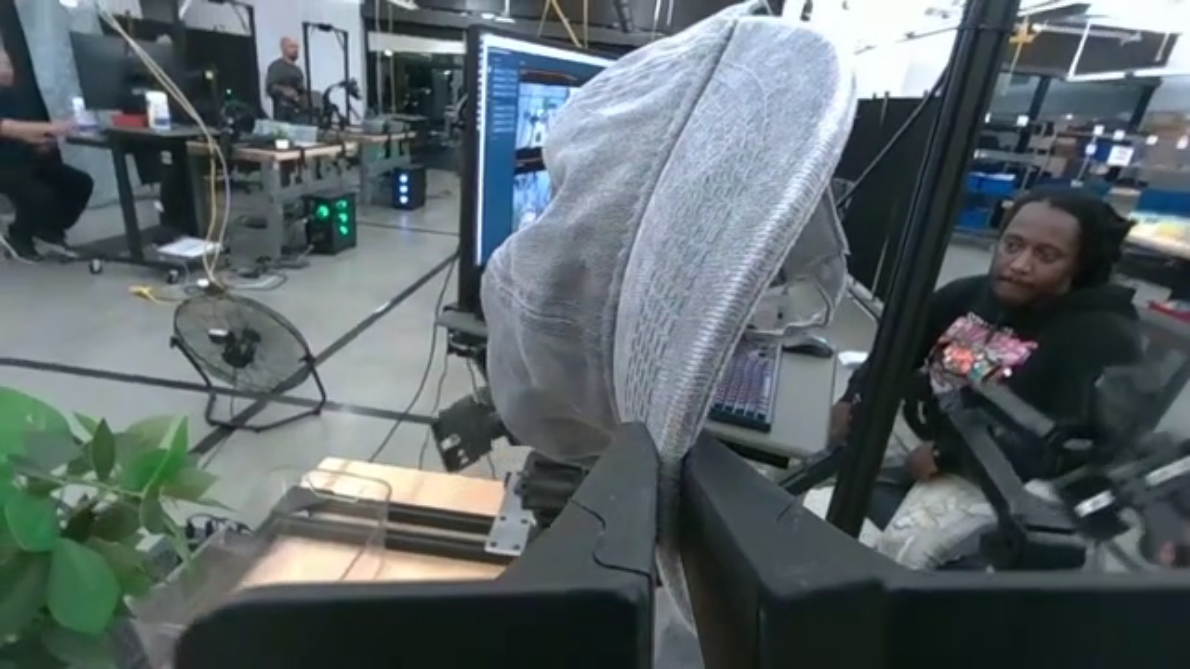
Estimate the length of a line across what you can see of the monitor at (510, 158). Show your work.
True size ~ 52.0 cm
Opposite edges: (473, 310), (540, 42)
Size in pixels = sqrt((540 - 473)**2 + (310 - 42)**2) = 276 px
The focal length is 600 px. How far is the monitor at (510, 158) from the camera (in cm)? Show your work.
Distance = focal length * true size / size in pixels = 600 * 52.0 / 276 = 113.0 cm
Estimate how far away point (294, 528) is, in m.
0.803
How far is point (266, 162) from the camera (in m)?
4.066
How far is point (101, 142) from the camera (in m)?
3.514
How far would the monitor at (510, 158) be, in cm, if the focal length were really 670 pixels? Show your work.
Distance = focal length * true size / size in pixels = 670 * 52.0 / 276 = 126.2 cm
